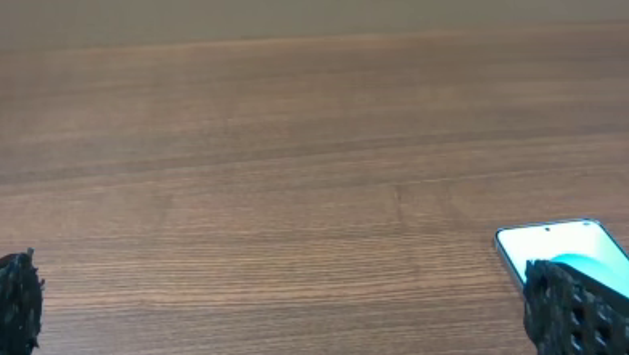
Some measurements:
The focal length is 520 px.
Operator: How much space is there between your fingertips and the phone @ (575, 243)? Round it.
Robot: 28 centimeters
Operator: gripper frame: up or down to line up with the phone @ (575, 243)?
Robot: down
